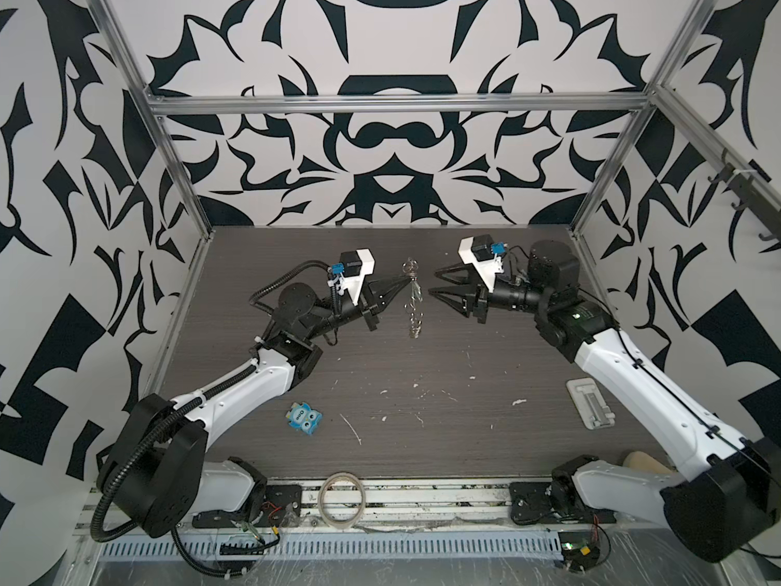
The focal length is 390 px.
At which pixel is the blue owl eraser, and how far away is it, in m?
(302, 416), 0.850 m
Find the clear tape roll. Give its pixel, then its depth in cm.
(326, 518), 73.0 cm
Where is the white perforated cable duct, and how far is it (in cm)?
(381, 544), 72.0 cm
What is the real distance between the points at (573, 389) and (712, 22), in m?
0.816
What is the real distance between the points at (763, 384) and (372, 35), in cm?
98.8
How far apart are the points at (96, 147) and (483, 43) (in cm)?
83.5
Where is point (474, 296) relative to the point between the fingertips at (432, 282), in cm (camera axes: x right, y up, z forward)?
5.7, -1.9, -7.3
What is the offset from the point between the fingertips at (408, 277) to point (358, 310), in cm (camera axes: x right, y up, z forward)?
-8.6, -5.4, -3.1
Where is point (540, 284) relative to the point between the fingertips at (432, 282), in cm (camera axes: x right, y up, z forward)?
14.6, 0.1, -10.6
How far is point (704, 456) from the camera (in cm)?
41.1
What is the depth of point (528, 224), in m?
1.274
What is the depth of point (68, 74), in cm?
72.0
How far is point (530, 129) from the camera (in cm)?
102.9
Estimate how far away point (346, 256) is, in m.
0.601
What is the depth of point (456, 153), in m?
1.076
